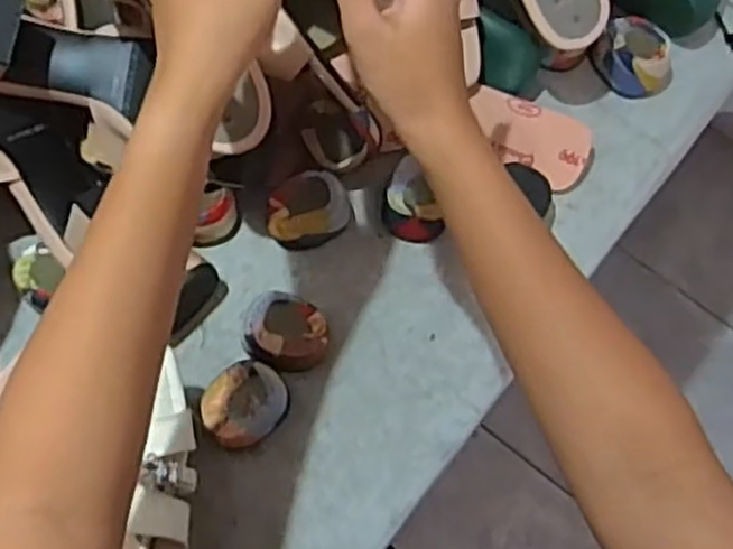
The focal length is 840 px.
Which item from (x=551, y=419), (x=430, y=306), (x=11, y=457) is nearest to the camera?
(x=11, y=457)

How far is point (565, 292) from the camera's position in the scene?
15.82 inches

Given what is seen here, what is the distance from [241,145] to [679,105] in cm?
39.0

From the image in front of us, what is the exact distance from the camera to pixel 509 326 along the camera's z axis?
0.407 metres

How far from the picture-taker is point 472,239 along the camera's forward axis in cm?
41.2

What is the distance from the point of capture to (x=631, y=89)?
0.678m

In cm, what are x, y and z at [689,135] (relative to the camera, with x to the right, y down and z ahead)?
(26.8, -11.6, 69.8)

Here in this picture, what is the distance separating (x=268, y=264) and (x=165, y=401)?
146 millimetres

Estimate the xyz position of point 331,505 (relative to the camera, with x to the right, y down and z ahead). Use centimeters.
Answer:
(-2.4, 15.7, 57.3)

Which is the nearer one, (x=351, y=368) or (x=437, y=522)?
(x=351, y=368)

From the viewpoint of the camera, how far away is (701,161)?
56.63 inches

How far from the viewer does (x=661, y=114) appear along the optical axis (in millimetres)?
710

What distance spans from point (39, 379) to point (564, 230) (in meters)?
0.433

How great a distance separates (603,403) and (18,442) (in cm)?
25.1

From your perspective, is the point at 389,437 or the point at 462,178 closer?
the point at 462,178

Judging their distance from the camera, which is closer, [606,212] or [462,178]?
[462,178]

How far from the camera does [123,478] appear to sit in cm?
35.1

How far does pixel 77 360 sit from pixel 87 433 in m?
0.030

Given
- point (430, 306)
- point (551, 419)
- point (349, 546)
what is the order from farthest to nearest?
point (430, 306)
point (349, 546)
point (551, 419)

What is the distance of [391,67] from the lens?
0.405m

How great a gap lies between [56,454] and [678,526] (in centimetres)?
25.8

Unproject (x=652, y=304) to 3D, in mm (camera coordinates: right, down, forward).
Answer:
(475, 49, 1404)

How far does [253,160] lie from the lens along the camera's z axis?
643 millimetres
